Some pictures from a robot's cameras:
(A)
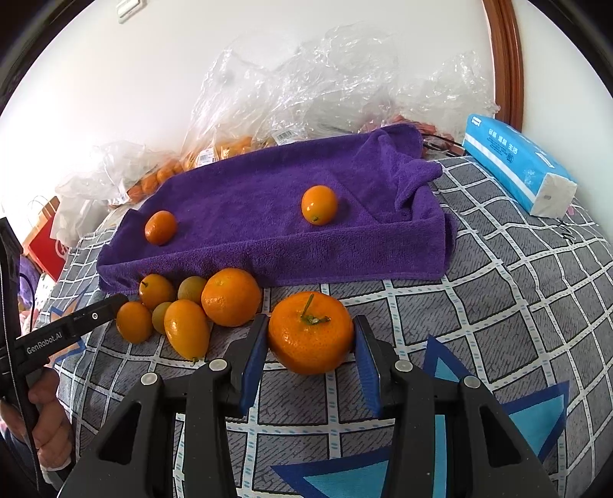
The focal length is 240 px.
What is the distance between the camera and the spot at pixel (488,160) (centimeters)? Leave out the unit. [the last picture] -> 20.8
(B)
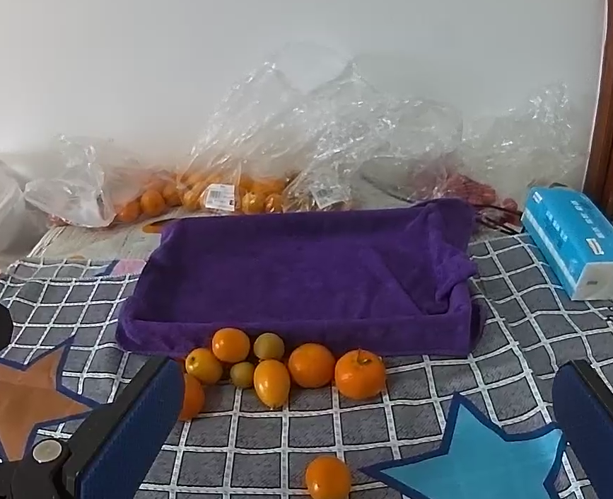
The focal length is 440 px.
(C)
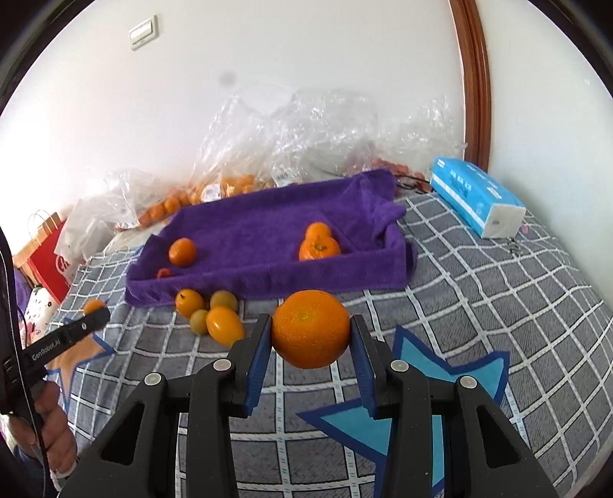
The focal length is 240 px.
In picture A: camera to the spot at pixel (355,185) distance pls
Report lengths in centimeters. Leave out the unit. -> 24.0
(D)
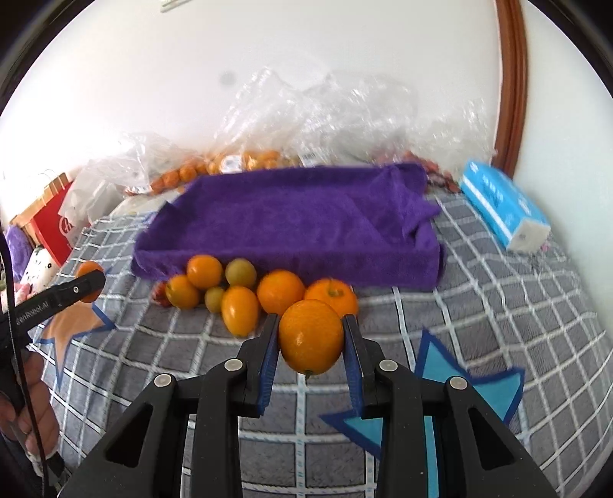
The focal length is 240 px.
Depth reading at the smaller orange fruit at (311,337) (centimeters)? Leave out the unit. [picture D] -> 9.5
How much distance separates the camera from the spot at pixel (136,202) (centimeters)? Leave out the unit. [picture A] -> 38.5
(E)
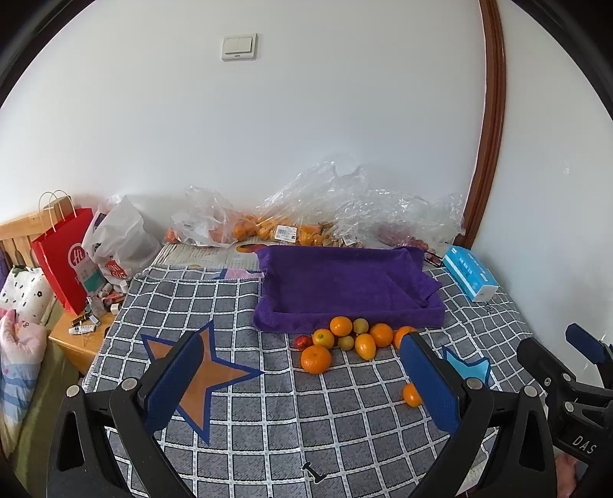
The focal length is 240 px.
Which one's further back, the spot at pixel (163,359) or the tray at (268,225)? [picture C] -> tray at (268,225)
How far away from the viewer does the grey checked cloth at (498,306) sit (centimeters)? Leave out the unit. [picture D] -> 17.3
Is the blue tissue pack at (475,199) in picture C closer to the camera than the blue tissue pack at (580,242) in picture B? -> yes
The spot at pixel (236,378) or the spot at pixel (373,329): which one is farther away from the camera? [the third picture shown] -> spot at pixel (373,329)
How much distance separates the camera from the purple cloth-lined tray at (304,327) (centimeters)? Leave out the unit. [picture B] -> 38.2
